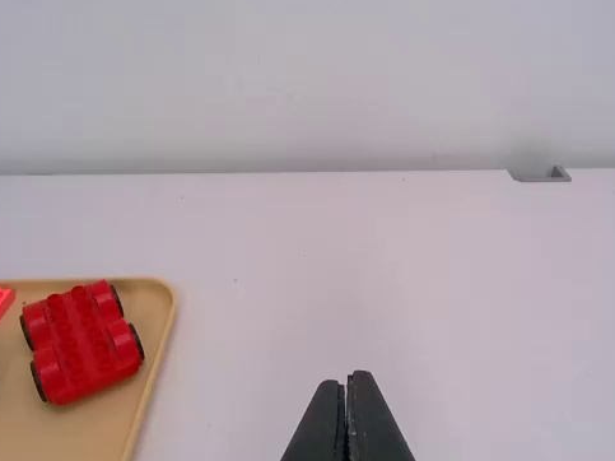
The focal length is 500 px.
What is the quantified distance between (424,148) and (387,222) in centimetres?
14.4

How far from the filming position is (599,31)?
49.7cm

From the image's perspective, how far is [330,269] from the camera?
1.385 feet

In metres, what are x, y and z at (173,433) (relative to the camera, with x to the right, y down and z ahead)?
(-0.079, 0.120, 0.300)

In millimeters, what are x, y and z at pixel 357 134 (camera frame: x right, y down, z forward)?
(57, -110, 568)

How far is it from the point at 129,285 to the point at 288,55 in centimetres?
28.3

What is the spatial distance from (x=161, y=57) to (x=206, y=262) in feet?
0.775

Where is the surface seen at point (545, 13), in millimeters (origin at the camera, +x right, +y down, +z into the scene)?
(245, -223, 490)

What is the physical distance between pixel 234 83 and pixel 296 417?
365mm

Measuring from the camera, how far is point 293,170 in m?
0.594

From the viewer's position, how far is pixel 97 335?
323 mm

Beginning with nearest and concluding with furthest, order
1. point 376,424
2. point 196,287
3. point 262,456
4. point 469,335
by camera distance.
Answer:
point 376,424, point 262,456, point 469,335, point 196,287

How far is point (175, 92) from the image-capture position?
54.4cm

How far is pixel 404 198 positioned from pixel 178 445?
0.324 m

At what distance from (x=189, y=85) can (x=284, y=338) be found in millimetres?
315

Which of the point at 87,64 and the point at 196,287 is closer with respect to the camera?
the point at 196,287

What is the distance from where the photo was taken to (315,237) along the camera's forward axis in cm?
46.1

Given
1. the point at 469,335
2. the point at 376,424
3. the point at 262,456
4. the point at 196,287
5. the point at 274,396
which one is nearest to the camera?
the point at 376,424

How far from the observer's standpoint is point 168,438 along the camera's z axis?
0.974ft

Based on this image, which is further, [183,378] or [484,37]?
[484,37]

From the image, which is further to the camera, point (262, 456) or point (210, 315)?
point (210, 315)

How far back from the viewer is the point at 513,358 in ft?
1.100

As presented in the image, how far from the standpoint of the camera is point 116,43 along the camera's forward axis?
20.35 inches
